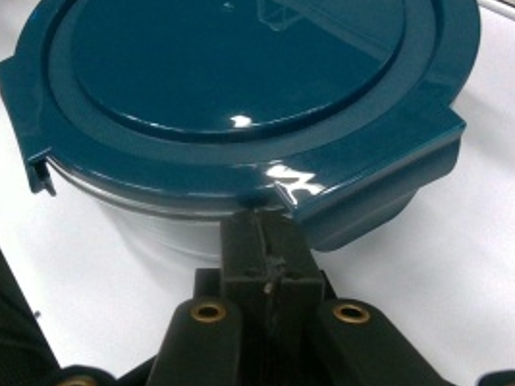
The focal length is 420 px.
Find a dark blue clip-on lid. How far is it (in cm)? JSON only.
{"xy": [213, 107], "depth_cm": 10.1}
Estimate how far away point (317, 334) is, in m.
0.07
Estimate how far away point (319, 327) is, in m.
0.07
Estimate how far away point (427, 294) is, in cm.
15.0
